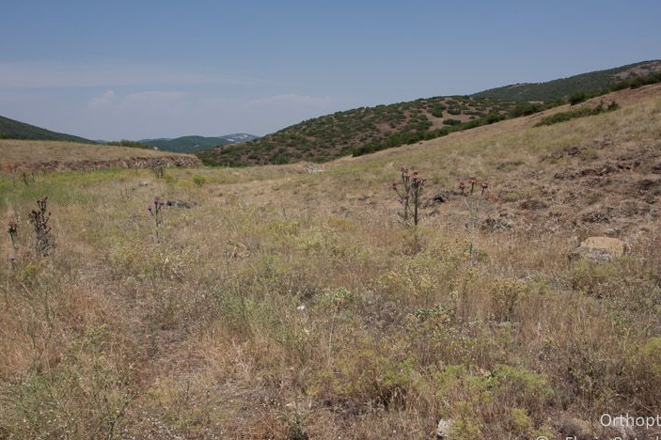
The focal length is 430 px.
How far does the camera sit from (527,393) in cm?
244

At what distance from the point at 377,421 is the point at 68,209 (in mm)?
9398

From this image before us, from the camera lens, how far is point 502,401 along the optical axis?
2.39 m

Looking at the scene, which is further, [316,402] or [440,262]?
[440,262]

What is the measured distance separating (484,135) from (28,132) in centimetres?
8129

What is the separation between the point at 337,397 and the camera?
2.74 m

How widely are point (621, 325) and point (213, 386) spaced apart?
9.60 feet

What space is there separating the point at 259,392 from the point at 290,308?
0.99 m

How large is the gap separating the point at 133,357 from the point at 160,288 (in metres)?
1.39

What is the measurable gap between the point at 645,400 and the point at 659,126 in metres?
11.4

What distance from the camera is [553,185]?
10088 mm

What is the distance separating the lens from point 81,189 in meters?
13.6

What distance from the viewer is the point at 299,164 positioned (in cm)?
2806

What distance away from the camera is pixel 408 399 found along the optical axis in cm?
253

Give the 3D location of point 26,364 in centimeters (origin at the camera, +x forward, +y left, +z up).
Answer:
(303, 212, -101)

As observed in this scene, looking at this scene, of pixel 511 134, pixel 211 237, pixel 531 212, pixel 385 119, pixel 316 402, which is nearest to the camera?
pixel 316 402

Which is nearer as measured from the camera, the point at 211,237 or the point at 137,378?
the point at 137,378

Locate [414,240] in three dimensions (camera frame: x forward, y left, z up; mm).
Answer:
(6271, -1240, -299)

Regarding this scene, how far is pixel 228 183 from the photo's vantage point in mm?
19735

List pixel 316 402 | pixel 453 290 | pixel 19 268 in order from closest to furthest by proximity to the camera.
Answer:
pixel 316 402 < pixel 453 290 < pixel 19 268

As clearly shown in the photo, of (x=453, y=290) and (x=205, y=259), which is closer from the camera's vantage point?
(x=453, y=290)

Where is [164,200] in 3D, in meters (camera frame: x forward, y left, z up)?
(11.35, 4.37, 0.50)

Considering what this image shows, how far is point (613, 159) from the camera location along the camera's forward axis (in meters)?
10.2
